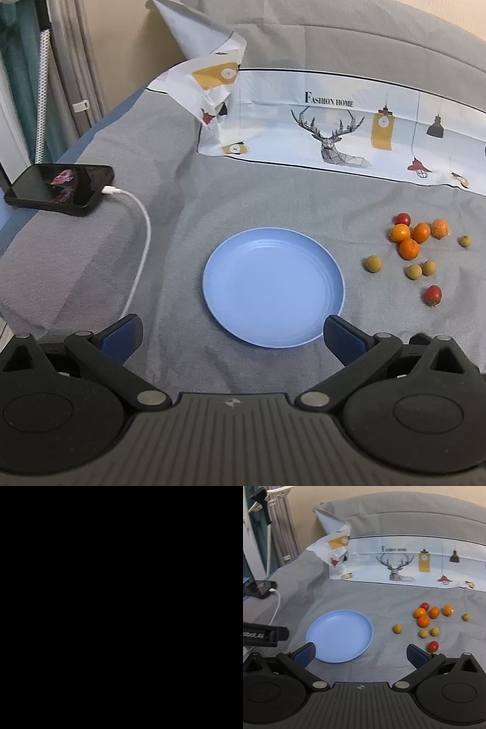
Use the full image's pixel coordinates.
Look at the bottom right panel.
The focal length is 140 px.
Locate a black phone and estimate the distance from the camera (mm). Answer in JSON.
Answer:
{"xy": [260, 588], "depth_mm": 346}

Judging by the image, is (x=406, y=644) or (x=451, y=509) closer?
(x=406, y=644)

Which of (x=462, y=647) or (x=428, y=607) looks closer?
(x=462, y=647)

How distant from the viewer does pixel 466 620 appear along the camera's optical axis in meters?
0.382

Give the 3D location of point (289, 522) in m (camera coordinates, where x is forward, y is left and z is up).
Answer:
(0.799, 0.564, 0.651)

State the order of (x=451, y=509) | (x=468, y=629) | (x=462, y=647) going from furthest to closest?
(x=451, y=509) → (x=468, y=629) → (x=462, y=647)

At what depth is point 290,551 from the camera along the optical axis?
886 mm

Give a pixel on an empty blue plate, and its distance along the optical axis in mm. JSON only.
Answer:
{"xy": [340, 635], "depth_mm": 394}

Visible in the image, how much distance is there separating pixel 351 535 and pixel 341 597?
339 mm

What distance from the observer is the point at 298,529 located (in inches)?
34.69

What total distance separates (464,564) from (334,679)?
72.9 centimetres

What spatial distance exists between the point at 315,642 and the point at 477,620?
21.30 inches

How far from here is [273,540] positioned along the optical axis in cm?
68.4

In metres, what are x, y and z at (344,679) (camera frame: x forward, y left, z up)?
(0.294, 0.046, -0.168)

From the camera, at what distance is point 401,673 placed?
29.3 centimetres

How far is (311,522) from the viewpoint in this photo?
821 millimetres

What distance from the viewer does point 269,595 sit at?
1.131ft

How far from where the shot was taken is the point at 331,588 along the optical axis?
59.8cm

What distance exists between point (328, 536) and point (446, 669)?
695 millimetres
